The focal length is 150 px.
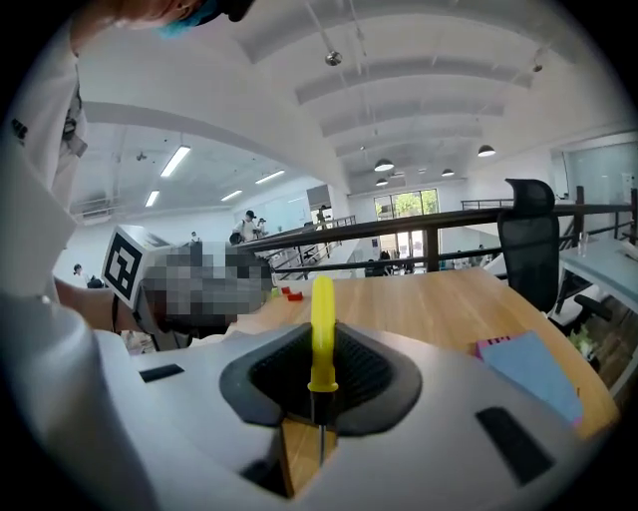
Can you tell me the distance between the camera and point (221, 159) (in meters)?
3.698

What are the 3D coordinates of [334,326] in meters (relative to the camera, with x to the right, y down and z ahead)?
(0.008, 0.057, 0.105)

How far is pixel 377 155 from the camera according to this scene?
206.43 inches

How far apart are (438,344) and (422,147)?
22.747 ft

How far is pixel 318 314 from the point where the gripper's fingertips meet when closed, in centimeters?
0.6

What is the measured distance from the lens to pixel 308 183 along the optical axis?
17.072ft

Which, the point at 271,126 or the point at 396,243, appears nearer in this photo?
the point at 271,126

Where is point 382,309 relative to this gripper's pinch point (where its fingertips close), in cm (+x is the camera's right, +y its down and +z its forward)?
(20.5, 14.7, 36.6)

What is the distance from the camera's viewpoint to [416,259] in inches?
30.24

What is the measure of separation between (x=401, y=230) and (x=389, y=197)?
6405 millimetres

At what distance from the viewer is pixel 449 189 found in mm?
5251

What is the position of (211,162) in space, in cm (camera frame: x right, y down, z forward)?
(-349.8, -277.0, 362.0)

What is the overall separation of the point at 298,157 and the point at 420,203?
5.779 meters

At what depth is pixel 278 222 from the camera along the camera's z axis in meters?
5.655

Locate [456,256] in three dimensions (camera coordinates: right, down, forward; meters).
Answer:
(0.729, 0.033, 0.671)

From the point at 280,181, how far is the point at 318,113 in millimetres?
2975

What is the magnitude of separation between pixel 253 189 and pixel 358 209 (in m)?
4.647

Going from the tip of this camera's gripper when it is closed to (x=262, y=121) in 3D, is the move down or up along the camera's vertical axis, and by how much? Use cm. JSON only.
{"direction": "up", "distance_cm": 184.7}

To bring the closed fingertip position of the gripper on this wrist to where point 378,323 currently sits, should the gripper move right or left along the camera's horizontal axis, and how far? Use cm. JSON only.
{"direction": "right", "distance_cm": 17.0}

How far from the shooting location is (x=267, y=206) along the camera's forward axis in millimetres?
5735

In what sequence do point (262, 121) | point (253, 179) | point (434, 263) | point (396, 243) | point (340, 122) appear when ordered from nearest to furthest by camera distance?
point (434, 263) → point (262, 121) → point (340, 122) → point (253, 179) → point (396, 243)

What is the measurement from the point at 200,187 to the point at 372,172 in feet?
24.019

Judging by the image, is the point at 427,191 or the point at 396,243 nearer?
the point at 427,191

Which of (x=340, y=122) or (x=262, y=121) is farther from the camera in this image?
(x=340, y=122)

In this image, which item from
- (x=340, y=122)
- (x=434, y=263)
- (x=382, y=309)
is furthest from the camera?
(x=340, y=122)

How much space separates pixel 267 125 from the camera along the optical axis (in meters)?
1.709

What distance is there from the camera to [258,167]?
5.078m
